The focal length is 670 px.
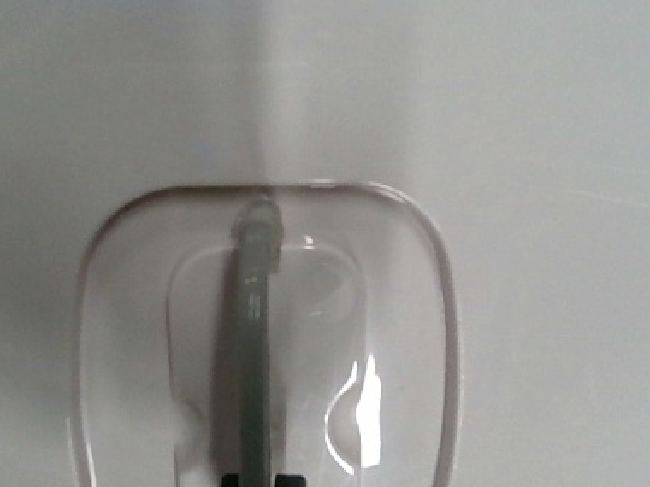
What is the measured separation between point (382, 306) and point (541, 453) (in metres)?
0.08

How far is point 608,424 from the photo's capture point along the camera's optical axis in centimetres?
22.8

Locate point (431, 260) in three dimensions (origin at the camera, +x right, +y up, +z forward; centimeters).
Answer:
(3.3, -0.6, 20.8)

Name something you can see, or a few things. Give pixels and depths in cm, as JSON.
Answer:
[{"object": "thin grey handle", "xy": [255, 340], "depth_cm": 16.8}]

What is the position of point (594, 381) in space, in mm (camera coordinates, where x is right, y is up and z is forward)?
(92, -47, 225)

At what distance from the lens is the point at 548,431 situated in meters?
0.22

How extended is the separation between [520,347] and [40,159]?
0.16 metres

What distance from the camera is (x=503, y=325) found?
8.46 inches

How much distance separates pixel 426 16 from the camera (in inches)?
7.92

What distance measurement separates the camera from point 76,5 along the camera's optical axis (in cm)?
18.9

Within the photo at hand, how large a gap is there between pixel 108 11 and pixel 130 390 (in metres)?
0.11

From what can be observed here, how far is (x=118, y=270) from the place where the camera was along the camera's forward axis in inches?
7.71

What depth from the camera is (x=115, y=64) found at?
0.19m

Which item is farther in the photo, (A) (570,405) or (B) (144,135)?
(A) (570,405)

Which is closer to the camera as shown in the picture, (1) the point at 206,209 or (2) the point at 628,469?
(1) the point at 206,209

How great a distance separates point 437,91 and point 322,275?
0.07m

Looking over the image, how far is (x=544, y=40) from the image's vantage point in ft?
0.68
